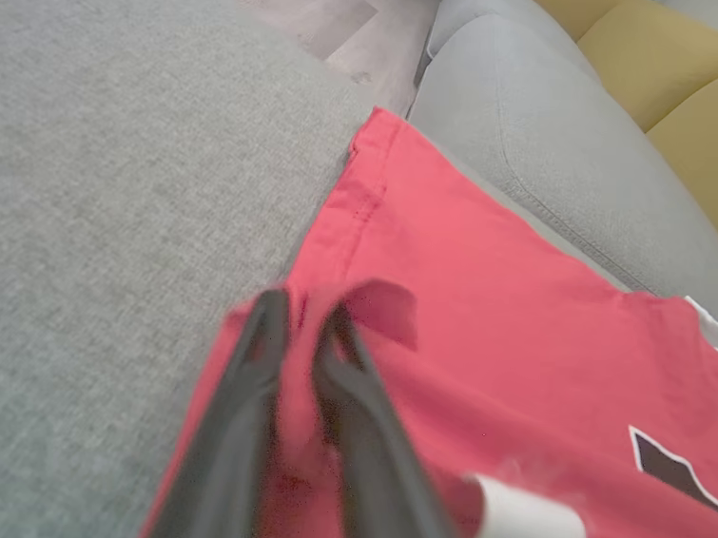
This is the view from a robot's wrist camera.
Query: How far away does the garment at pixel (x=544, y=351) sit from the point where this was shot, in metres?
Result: The garment at pixel (x=544, y=351) sits 0.192 metres from the camera.
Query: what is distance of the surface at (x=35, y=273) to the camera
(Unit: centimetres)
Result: The surface at (x=35, y=273) lies at roughly 9.4 centimetres from the camera.
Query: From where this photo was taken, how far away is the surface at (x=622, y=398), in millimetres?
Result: The surface at (x=622, y=398) is at a depth of 200 millimetres.
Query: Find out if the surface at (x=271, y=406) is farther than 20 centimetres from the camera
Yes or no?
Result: no
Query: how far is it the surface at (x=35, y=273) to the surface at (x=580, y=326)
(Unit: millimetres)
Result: Going straight from the surface at (x=35, y=273) to the surface at (x=580, y=326) covers 213 millimetres.
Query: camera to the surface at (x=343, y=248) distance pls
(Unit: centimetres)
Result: Seen from the camera, the surface at (x=343, y=248) lies at a depth of 15.3 centimetres.
